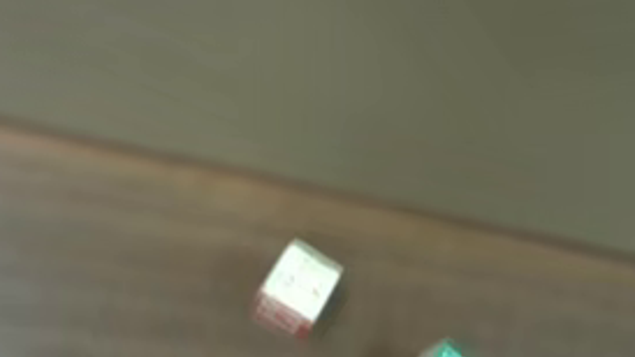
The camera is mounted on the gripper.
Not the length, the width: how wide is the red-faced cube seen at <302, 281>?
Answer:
~31 millimeters.
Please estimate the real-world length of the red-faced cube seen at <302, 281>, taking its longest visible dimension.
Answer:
~45 millimeters.
